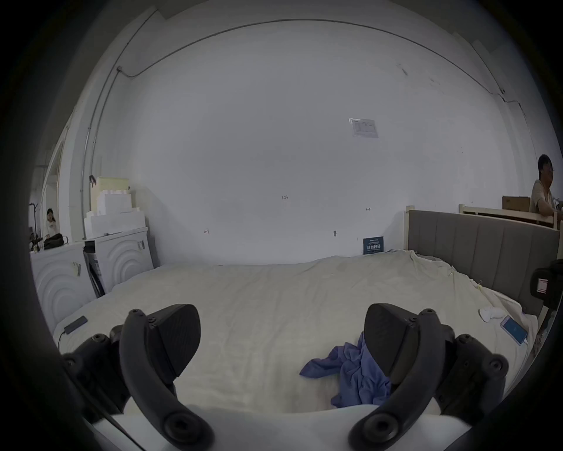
Depth-wise, which is further back, the spot at pixel 257,220 or the spot at pixel 311,337? Reply in plain English.
=> Of the spot at pixel 257,220 and the spot at pixel 311,337, the one with the larger depth is the spot at pixel 257,220.
What's the additional depth of the spot at pixel 211,112 compared with the spot at pixel 401,292? Reply in plain English.
=> Measured from the camera, the spot at pixel 211,112 sits behind the spot at pixel 401,292 by 55.1 centimetres.
What's the z-distance of the spot at pixel 334,149 from the camera? Reply in plain English.
=> The distance between the lens and the spot at pixel 334,149 is 107.2 centimetres.
distance from camera to the spot at pixel 361,166? Reply in plain English.
=> The distance from the camera to the spot at pixel 361,166 comes out to 107.0 centimetres.
Give me the depth of the spot at pixel 343,176. Reply in plain English.
=> The spot at pixel 343,176 appears at a camera distance of 109.1 centimetres.
